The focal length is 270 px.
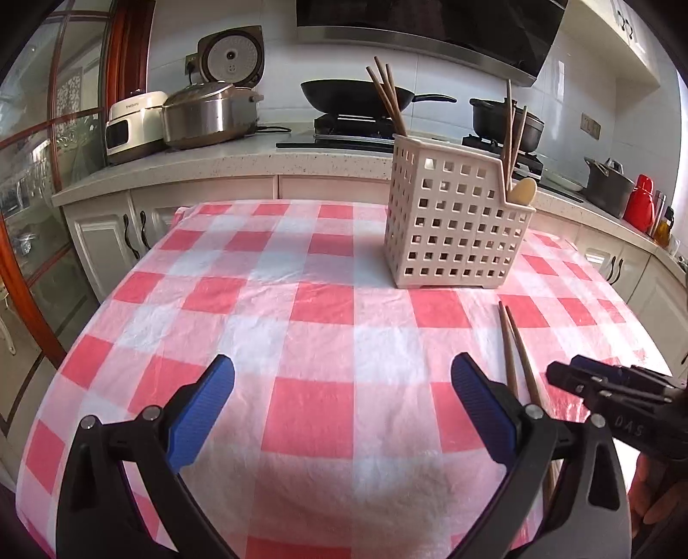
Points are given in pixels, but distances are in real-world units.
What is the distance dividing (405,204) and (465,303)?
0.121m

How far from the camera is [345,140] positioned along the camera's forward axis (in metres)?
0.569

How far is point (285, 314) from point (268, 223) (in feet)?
0.684

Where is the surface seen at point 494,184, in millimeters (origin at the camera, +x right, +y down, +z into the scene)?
(140, -91, 205)

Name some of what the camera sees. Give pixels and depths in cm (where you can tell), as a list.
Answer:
- chopsticks (516, 344): 21.2 cm
- wok (357, 97): 51.8 cm
- pale spoon (523, 191): 22.2 cm
- rice cooker (207, 116): 53.5 cm
- counter (258, 159): 41.6 cm
- red flask (641, 202)

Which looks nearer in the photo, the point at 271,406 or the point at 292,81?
the point at 271,406

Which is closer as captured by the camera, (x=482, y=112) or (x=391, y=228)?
(x=391, y=228)

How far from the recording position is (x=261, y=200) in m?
0.477

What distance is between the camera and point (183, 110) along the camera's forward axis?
0.498 metres

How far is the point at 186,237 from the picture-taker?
0.348m

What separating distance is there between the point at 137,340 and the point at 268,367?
0.135 m

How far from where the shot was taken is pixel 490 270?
271 millimetres

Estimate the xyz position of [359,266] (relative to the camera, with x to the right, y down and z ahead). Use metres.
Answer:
(0.019, -0.019, 0.306)

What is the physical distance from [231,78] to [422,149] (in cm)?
93.6

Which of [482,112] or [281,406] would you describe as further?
[482,112]

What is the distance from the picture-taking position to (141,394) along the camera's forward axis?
0.485ft

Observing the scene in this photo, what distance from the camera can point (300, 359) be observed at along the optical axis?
196 mm

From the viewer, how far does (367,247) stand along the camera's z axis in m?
0.344
